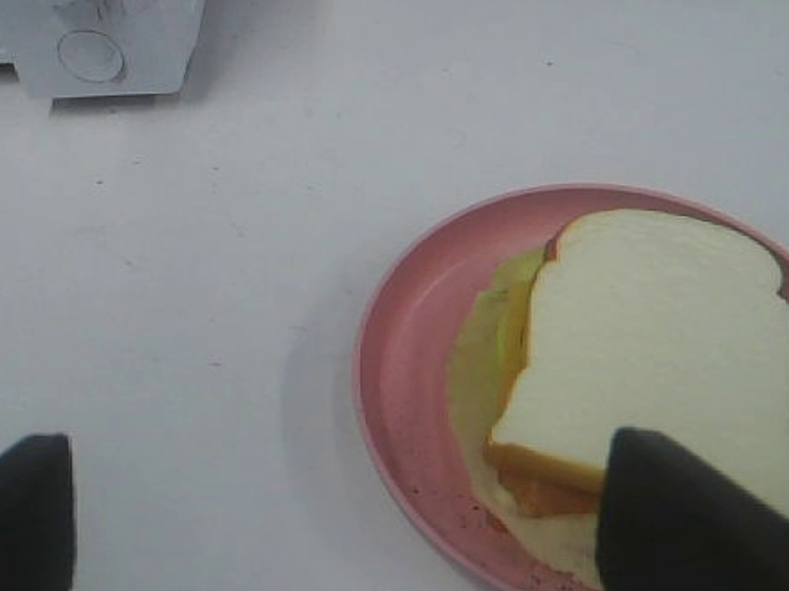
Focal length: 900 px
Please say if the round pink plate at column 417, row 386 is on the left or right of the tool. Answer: right
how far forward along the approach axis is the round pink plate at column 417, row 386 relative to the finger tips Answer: 253mm
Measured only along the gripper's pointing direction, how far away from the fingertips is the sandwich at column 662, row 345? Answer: 212mm
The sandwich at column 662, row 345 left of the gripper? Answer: no
